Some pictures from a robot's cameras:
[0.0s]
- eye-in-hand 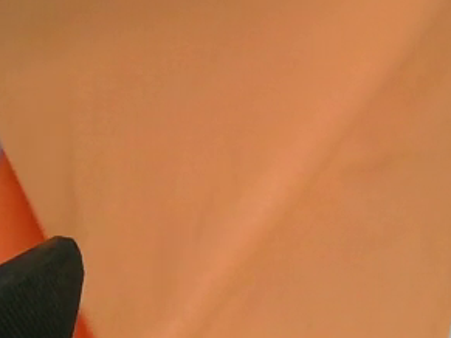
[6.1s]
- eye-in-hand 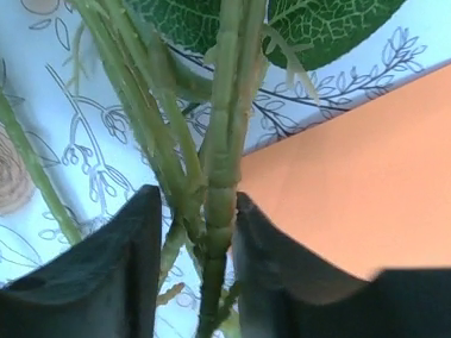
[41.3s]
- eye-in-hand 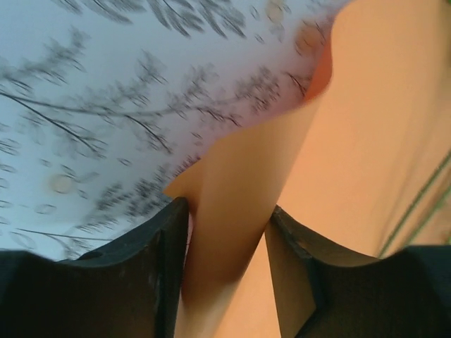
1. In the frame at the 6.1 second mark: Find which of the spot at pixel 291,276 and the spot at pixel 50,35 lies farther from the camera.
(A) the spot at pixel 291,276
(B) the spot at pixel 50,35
B
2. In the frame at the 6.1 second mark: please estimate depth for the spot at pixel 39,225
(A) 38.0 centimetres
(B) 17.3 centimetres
B
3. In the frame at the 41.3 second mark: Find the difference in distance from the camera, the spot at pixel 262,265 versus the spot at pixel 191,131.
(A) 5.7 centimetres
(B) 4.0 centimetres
B
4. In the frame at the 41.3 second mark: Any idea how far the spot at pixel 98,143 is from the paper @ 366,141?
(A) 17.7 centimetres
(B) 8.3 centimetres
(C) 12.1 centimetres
A
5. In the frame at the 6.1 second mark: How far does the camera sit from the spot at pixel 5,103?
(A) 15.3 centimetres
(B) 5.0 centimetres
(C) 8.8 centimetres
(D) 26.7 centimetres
A
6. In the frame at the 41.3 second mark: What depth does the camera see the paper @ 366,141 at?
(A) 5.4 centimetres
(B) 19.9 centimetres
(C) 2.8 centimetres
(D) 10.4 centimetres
B
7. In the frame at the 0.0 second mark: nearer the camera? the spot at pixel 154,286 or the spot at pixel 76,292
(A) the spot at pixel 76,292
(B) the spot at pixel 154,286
A
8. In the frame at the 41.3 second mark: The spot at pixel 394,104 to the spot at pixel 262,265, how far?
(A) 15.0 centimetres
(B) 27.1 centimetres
A
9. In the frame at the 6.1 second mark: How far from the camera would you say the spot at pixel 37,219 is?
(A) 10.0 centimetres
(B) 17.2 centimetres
B
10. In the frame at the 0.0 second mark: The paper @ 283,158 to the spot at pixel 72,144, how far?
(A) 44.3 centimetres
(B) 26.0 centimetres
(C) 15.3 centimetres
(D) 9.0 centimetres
D
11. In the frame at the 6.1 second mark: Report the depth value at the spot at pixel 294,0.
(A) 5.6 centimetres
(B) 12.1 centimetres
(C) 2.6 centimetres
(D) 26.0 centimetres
B
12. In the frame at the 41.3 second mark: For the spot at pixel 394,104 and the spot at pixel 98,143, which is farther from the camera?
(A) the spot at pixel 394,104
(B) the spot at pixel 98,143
A
